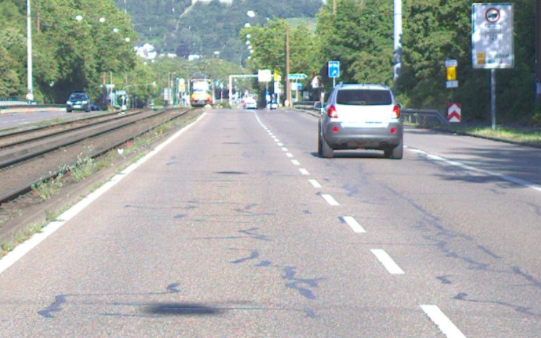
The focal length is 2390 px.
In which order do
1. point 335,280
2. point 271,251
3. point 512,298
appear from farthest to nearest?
point 271,251
point 335,280
point 512,298

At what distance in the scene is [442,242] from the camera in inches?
945

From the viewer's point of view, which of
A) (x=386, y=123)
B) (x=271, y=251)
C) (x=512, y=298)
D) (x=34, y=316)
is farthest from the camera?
(x=386, y=123)

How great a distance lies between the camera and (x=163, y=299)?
674 inches

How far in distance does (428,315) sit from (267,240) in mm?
7767

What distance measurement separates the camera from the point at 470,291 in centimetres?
1821

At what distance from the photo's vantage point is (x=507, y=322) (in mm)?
15722

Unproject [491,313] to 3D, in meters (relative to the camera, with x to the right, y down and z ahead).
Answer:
(1.49, 0.98, 16.29)

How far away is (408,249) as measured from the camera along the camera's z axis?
22.7 meters

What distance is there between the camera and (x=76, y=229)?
25161mm

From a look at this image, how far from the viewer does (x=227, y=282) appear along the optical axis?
1862 cm

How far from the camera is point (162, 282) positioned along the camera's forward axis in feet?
60.9

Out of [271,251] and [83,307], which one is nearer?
[83,307]

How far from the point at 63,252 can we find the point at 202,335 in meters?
7.08

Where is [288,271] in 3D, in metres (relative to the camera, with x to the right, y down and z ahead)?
(0.15, 0.85, 19.95)

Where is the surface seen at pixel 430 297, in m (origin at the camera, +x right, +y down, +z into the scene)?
(1.17, 0.94, 17.61)

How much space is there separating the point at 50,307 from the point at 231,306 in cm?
128

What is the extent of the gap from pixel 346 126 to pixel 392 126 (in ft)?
10.8

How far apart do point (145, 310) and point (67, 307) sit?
0.55m

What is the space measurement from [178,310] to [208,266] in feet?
12.6

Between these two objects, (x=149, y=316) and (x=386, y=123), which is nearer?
(x=149, y=316)

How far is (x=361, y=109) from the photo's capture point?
53.2 metres

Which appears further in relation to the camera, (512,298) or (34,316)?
(512,298)
